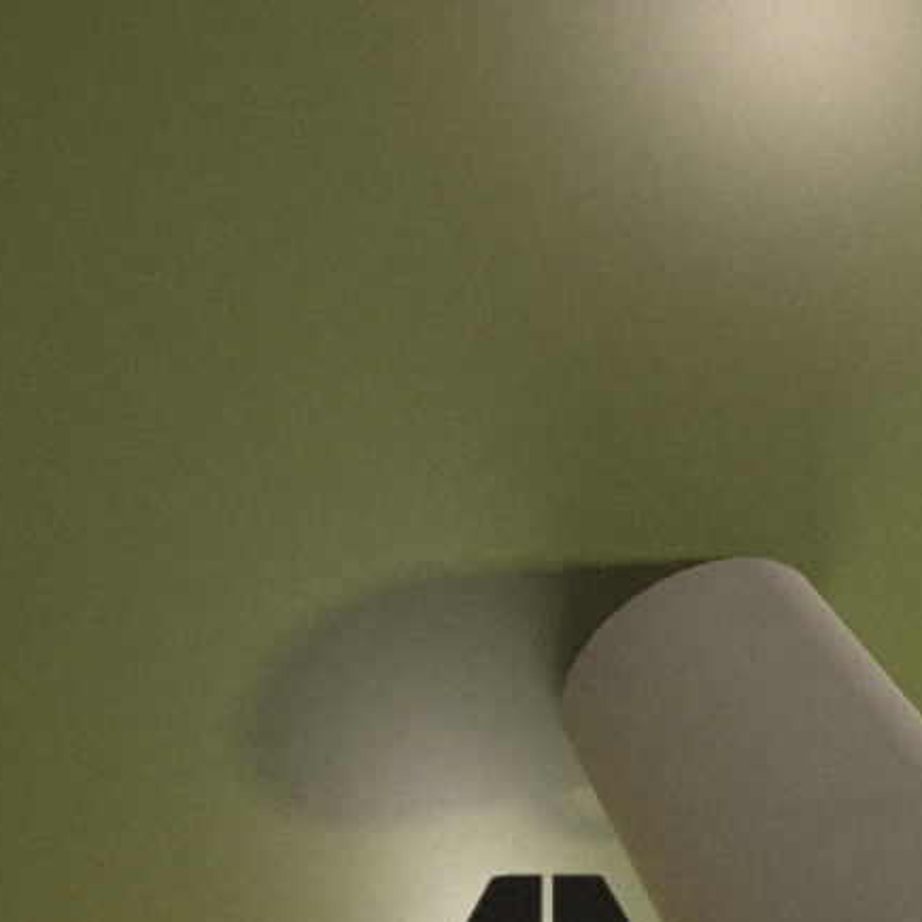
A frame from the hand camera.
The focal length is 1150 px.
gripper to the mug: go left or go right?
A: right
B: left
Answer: A
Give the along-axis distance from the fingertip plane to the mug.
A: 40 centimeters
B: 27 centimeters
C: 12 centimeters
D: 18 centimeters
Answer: C
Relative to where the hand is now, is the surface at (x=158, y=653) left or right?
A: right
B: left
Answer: B
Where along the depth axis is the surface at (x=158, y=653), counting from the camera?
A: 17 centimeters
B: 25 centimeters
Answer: B
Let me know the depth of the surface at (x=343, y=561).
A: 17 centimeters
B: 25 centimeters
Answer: B
